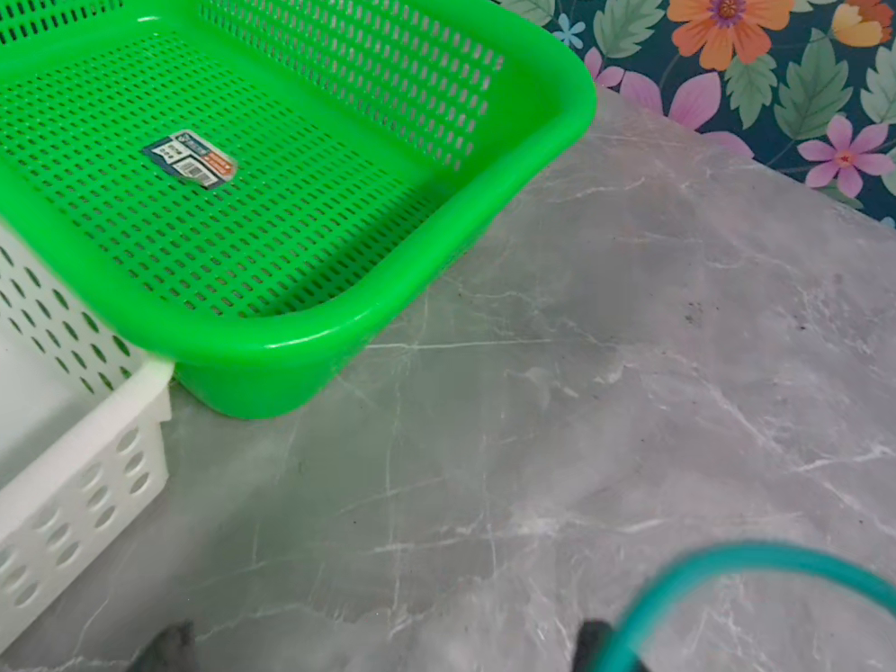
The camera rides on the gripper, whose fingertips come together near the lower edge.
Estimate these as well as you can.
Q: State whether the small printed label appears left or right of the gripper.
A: left
